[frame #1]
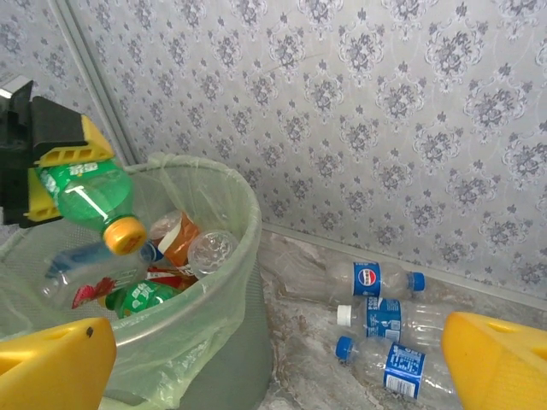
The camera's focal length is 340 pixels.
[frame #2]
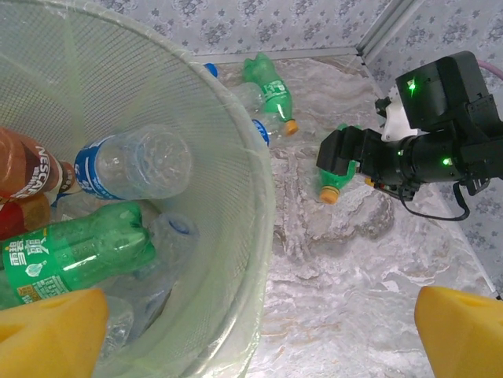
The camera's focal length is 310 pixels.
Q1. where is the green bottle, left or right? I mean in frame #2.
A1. left

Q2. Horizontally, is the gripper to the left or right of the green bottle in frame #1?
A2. right

